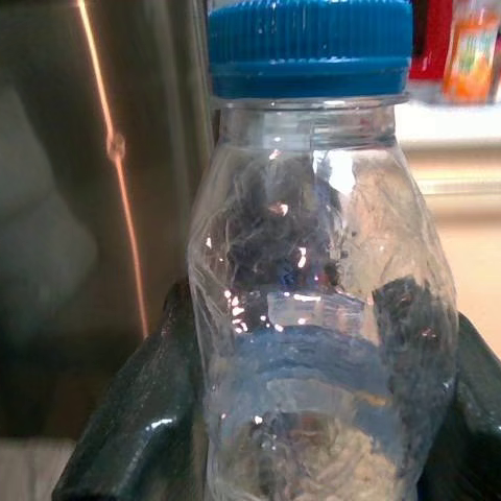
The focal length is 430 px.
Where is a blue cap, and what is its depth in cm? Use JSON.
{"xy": [276, 49], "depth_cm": 5.9}
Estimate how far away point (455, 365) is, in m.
0.07
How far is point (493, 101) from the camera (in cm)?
57.3
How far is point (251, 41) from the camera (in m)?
0.06
